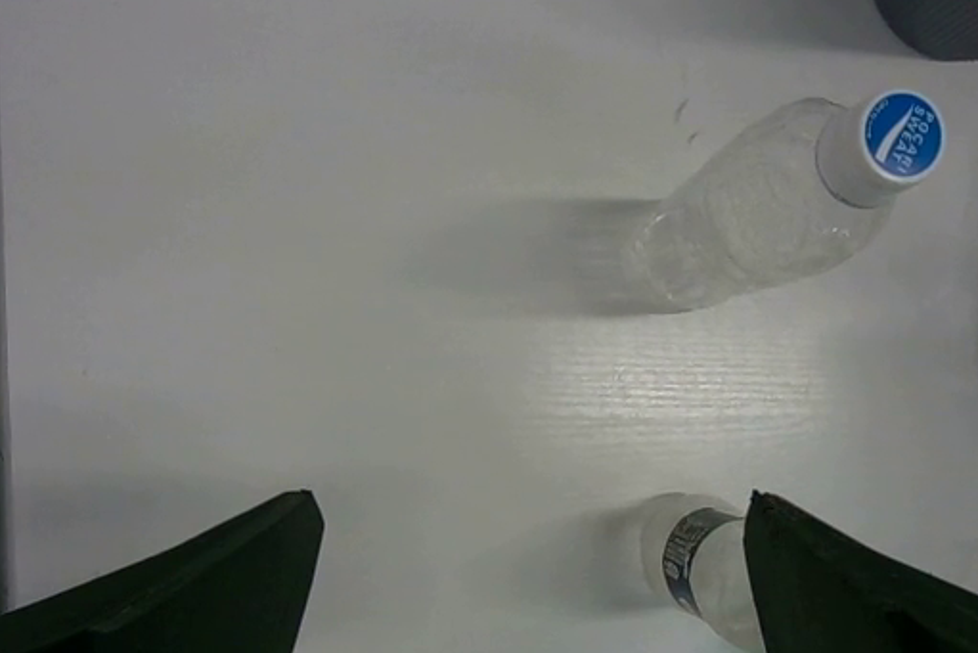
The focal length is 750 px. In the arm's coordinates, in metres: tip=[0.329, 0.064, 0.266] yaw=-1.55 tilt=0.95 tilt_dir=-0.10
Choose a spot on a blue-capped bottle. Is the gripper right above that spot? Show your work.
Blue-capped bottle: pixel (795, 196)
Where the gripper would land: (468, 483)
Offset right in the image ≈ 0.102 m
Offset up in the image ≈ 0.098 m
Image right, in the arm's axes = (cos(yaw), sin(yaw)) = (cos(-1.55), sin(-1.55)) = (0.021, -1.000)
Image up, in the arm's axes = (-sin(yaw), cos(yaw)) = (1.000, 0.021)
Move = offset right · image right + offset up · image up = 0.102 · (0.021, -1.000) + 0.098 · (1.000, 0.021) = (0.100, -0.100) m
Goal = tip + move = (0.329, 0.064) + (0.100, -0.100) = (0.429, -0.036) m
Length of the move = √(0.100² + (-0.100)²) = 0.141 m
Lined up (within 0.02 m)? 0.141 ≥ 0.02, so no
